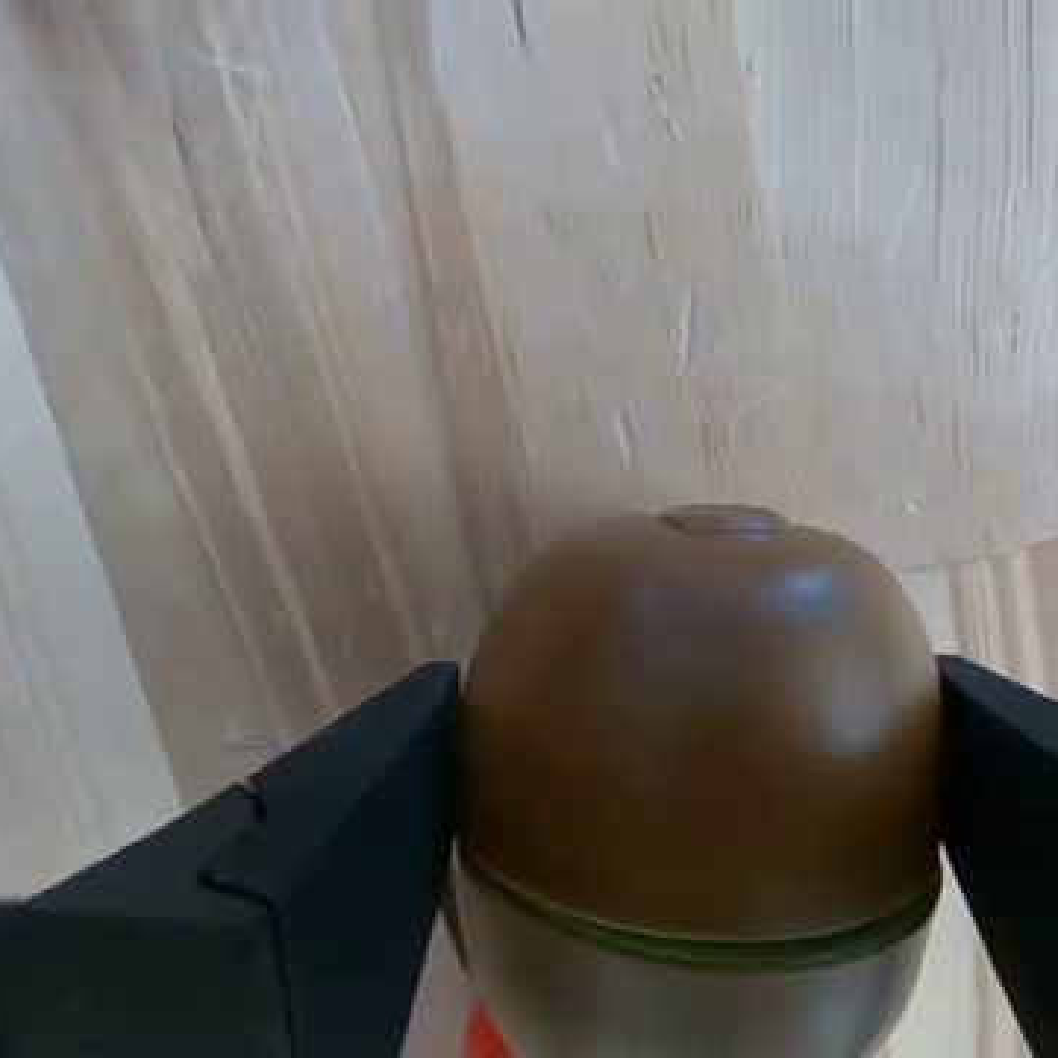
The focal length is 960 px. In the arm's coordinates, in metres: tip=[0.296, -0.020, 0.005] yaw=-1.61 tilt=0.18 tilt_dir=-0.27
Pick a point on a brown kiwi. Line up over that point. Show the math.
Brown kiwi: at (703, 747)
Spot straight below the gripper: (707, 694)
Offset right in the picture ≈ -0.004 m
Offset up in the picture ≈ 0.005 m (as if seen from straight overhead; perspective puts the point's pixel below the landing spot)
Picture right, in the arm's axes = (cos(yaw), sin(yaw)) = (cos(-1.61), sin(-1.61)) = (-0.039, -0.999)
Picture up, in the arm's axes = (-sin(yaw), cos(yaw)) = (0.999, -0.039)
Move = offset right × picture right + offset up × picture up = -0.004 × (-0.039, -0.999) + 0.005 × (0.999, -0.039) = (0.005, 0.004) m
Goal = tip + move = (0.296, -0.020) + (0.005, 0.004) = (0.301, -0.016) m
Length of the move = √(0.005² + 0.004²) = 0.006 m
Lined up already (within 0.02 m)? 0.006 < 0.02, so yes
